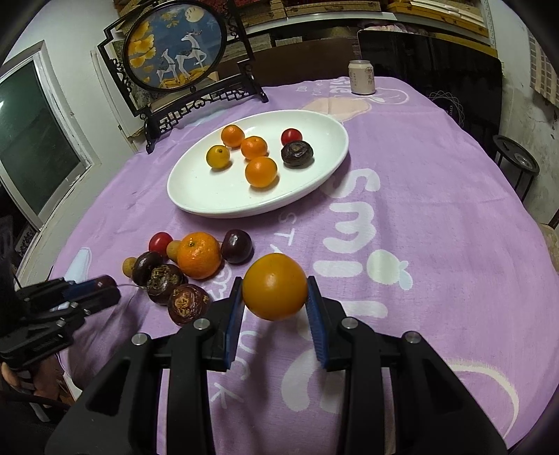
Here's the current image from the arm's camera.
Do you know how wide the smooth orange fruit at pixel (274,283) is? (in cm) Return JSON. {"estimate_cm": 3.5}
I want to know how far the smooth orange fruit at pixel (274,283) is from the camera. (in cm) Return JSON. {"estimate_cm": 10.3}
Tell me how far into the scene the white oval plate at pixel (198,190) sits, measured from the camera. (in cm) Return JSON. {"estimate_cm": 28.7}
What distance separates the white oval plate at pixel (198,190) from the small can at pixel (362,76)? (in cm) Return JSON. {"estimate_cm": 45.3}
